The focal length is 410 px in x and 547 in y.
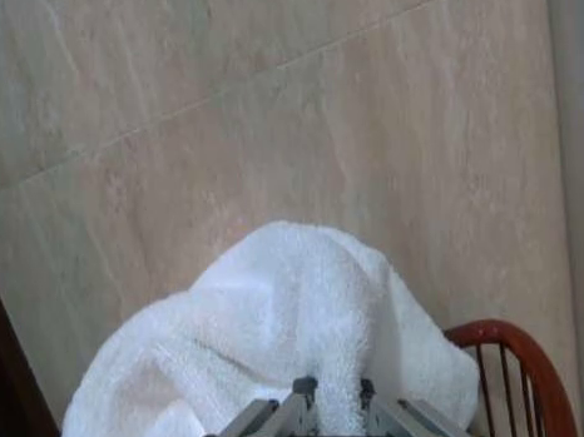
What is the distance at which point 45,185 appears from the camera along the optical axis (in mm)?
348

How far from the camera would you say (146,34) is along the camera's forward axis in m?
0.323

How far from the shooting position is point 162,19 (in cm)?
32.0

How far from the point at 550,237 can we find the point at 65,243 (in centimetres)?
41.3

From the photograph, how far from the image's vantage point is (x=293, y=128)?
0.330 m

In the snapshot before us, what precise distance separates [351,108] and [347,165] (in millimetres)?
34

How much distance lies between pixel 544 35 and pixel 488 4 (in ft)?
0.154

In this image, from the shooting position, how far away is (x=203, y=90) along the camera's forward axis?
1.077 ft

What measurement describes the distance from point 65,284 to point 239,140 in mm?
184

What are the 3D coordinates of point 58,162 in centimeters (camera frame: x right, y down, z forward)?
(-19.1, -3.4, 34.4)

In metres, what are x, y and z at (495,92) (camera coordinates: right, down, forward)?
(0.159, -0.074, 0.315)

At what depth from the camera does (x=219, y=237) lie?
0.349 meters

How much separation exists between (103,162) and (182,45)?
0.319ft

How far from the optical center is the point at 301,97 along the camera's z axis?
325 mm

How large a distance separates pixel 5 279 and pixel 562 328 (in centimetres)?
49.5

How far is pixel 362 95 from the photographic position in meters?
0.323

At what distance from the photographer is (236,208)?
34.4 cm

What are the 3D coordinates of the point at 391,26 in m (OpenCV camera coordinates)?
(0.076, -0.108, 0.313)
